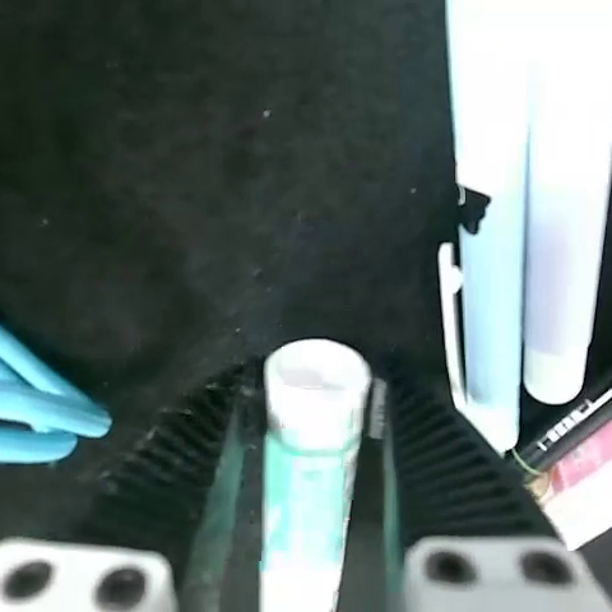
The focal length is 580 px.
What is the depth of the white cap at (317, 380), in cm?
12.1
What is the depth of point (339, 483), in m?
0.124
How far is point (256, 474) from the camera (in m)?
0.149
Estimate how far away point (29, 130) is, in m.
0.104
